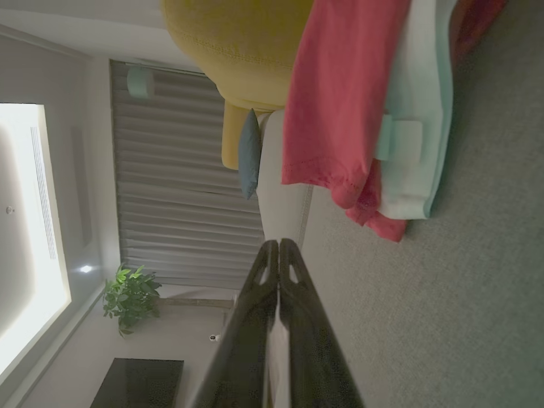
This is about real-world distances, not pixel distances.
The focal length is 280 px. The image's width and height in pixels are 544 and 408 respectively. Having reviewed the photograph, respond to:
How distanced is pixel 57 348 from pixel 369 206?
12.922 feet

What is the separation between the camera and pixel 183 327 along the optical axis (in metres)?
3.448

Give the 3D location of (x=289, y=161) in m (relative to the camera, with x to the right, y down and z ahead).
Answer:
(0.014, -0.035, 0.234)

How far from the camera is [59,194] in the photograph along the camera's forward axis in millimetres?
3105

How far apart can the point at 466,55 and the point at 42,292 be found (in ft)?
13.516

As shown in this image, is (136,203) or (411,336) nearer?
(411,336)

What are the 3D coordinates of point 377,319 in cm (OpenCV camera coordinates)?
(8.1, 8.8, 20.5)

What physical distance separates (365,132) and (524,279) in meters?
0.102

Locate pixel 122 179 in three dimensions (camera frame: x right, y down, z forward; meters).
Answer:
(-2.002, -0.328, 3.793)

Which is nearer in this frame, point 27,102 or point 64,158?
point 27,102

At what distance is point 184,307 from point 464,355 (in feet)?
12.918

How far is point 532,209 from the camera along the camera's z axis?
114 mm

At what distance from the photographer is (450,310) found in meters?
0.146

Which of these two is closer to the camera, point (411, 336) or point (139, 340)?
point (411, 336)

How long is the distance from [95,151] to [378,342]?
4.206 meters

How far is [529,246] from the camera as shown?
11.3cm

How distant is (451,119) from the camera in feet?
0.527

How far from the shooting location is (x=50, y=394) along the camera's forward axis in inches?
96.06

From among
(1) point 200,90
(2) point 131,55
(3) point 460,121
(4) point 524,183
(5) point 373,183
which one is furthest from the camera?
(1) point 200,90

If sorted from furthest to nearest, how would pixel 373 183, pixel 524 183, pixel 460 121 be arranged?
pixel 373 183 > pixel 460 121 > pixel 524 183

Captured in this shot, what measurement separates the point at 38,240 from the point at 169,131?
1.922 m

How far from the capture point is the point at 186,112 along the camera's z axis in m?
3.639

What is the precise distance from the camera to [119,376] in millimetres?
2609
